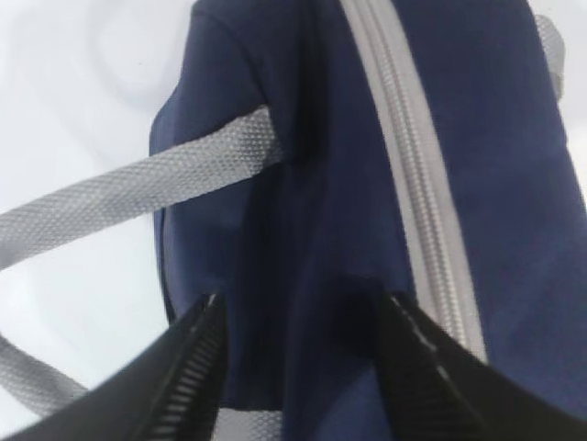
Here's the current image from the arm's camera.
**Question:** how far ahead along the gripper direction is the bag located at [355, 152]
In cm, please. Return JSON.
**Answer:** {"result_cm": 1.6}

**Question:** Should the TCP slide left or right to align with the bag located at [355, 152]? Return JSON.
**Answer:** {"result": "right"}

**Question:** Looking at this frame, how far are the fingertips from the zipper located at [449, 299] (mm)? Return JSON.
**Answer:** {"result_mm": 39}

